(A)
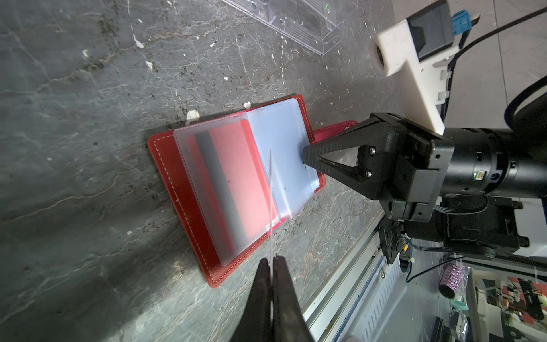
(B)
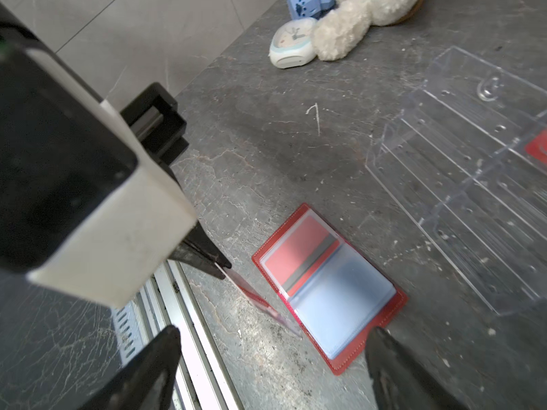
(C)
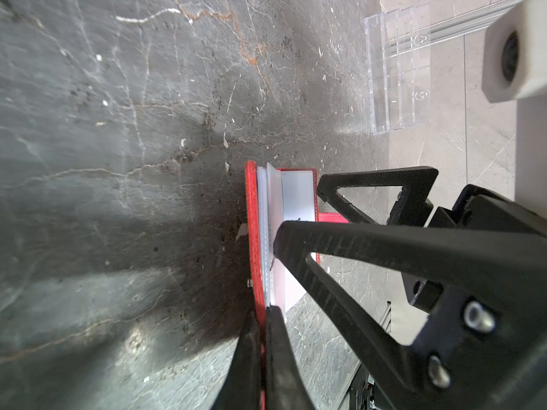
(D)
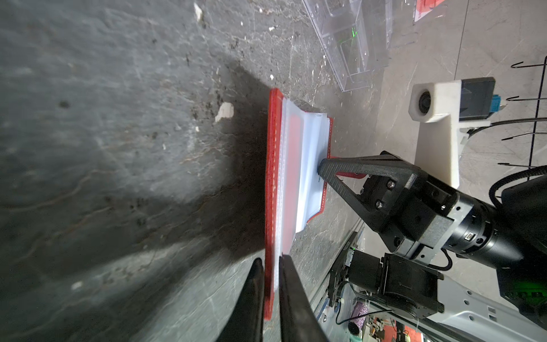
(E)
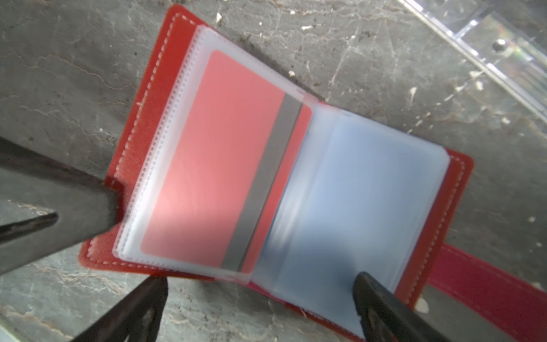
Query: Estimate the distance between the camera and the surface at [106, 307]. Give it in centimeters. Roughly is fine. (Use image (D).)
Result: ~6 cm.
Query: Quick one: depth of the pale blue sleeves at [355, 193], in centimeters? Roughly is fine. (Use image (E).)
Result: ~10 cm.
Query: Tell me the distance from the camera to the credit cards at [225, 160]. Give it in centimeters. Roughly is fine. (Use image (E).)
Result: ~8 cm.
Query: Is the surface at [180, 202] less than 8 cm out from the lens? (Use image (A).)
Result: Nope.
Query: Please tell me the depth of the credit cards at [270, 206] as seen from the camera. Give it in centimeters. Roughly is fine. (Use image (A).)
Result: ~17 cm.
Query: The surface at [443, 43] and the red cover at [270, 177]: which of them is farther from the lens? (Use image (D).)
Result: The surface at [443, 43].
